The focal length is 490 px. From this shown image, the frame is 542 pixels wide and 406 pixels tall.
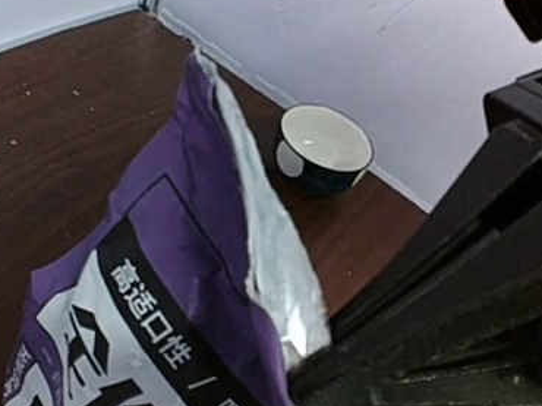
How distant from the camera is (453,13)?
21.22 inches

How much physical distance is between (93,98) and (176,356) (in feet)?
1.618

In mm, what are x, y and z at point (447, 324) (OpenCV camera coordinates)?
(32, 23, 85)

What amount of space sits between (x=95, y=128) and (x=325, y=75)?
32.9 centimetres

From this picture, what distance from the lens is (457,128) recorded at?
1.988 ft

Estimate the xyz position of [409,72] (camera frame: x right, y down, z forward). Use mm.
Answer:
(179, -169, 607)

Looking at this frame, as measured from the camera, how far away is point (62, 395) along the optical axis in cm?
16.4

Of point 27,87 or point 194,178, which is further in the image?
point 27,87

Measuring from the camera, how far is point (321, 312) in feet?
0.342

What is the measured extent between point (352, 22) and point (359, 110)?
124mm

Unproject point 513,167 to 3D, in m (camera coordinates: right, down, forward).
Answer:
(0.052, -0.007, 0.097)

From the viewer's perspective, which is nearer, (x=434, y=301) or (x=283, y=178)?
(x=434, y=301)

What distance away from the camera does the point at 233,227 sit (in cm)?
12.7

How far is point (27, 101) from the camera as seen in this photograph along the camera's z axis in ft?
1.706

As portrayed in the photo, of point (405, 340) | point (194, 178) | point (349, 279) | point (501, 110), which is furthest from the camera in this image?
point (349, 279)

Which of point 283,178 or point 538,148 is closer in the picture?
point 538,148

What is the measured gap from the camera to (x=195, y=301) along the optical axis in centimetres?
13.5

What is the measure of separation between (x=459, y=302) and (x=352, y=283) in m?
0.420

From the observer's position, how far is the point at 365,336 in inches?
3.77

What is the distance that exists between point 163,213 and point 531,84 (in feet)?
0.364

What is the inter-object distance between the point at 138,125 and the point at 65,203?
0.479 feet

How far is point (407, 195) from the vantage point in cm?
68.2

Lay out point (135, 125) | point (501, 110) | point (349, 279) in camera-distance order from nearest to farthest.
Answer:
point (501, 110) → point (349, 279) → point (135, 125)
